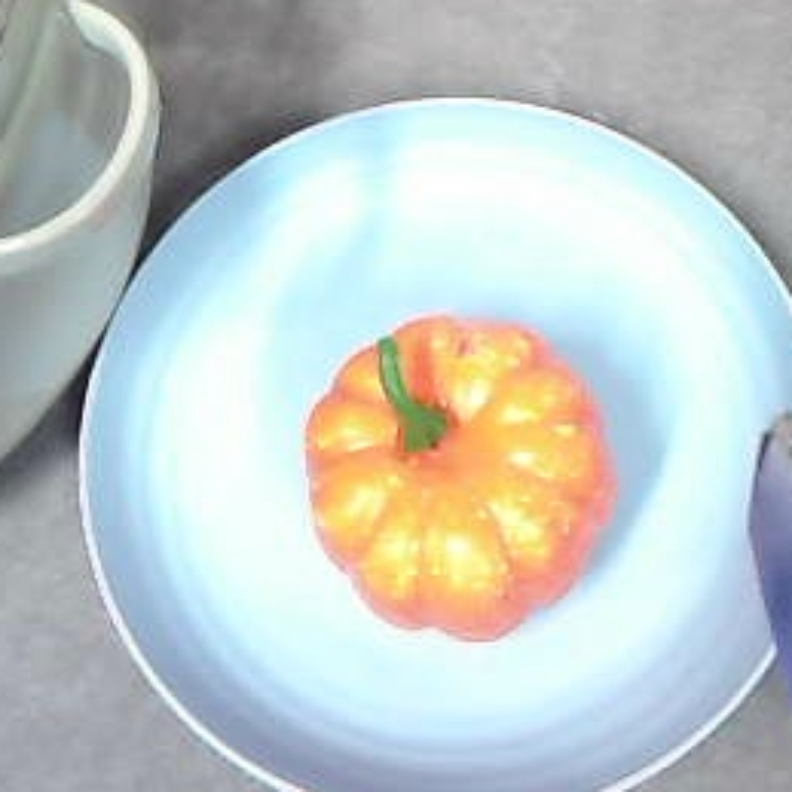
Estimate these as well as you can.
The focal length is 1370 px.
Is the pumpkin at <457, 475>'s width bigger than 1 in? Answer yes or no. Yes
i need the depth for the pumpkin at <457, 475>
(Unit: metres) 0.329 m
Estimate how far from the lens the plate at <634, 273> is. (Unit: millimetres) 399 mm
